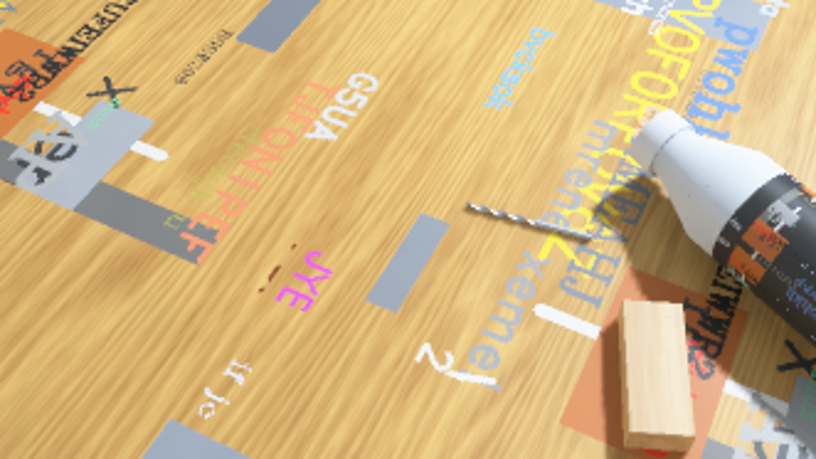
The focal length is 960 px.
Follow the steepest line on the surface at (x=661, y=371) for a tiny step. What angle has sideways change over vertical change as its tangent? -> 90°.
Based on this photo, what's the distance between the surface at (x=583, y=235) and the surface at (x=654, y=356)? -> 7.5 cm.
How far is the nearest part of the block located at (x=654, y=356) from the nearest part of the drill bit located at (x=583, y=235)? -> 4.1 cm.
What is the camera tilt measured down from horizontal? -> 53°.
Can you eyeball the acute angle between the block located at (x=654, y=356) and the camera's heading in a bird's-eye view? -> 7°.
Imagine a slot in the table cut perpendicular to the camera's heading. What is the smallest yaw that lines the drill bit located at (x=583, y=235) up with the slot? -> 20°.
